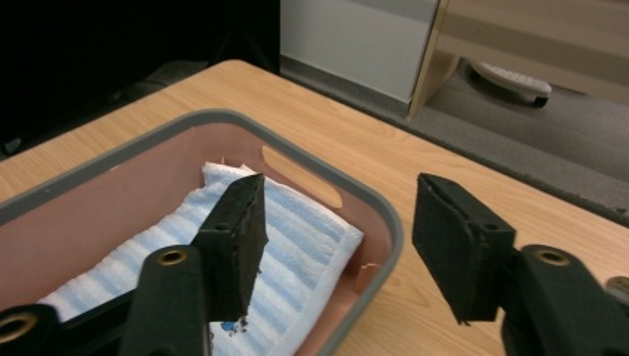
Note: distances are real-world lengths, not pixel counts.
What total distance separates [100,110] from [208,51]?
21.25 inches

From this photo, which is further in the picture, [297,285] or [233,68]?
[233,68]

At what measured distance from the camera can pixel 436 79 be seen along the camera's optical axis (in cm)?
145.7

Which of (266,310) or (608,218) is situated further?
(608,218)

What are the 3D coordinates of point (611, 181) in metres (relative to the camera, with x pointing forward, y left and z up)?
(1.176, -1.100, -0.011)

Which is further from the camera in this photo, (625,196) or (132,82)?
(132,82)

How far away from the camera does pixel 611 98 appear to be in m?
0.987

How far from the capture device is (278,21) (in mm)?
1244

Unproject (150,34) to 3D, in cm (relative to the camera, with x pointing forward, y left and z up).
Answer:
(130.5, 66.3, 58.8)

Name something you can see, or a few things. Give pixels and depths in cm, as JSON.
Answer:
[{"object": "table", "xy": [445, 162], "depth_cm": 35.8}]

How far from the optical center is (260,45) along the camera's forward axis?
4.316 ft

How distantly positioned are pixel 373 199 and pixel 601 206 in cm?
129.6

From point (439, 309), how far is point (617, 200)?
1.300 m

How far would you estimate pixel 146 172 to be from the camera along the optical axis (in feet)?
0.797

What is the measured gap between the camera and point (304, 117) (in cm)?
40.6

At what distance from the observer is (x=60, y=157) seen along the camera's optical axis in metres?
0.340

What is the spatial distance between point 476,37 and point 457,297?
1277 millimetres

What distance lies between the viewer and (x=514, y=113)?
1466 mm
